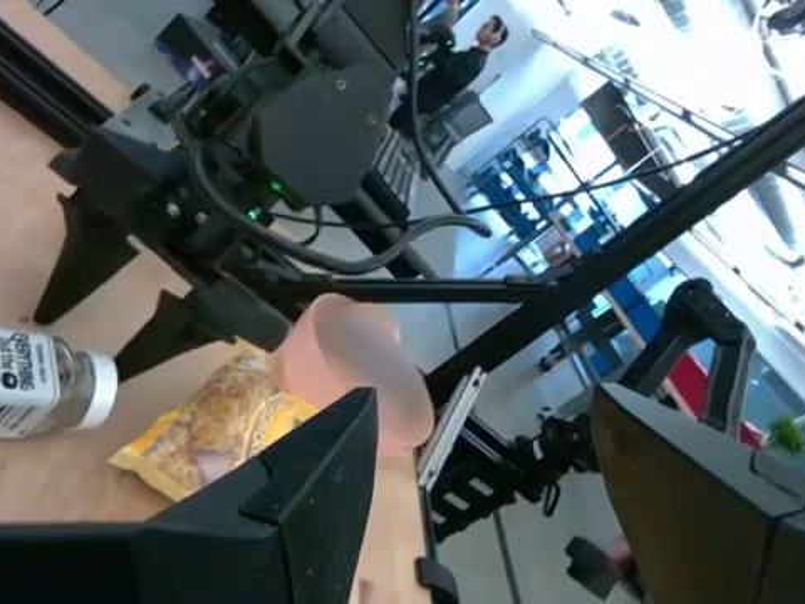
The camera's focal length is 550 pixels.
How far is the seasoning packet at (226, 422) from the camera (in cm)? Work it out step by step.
Physical size: about 10.4 cm
Edge pixels: (152, 486), (273, 383)
Apparent size = sqrt((273 - 152)^2 + (486 - 383)^2) = 159 px
Distance = focal length * physical size / apparent size = 550 * 10.4 / 159 = 36.0 cm
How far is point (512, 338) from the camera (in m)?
0.630
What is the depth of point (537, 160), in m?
4.720
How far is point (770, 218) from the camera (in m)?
4.283
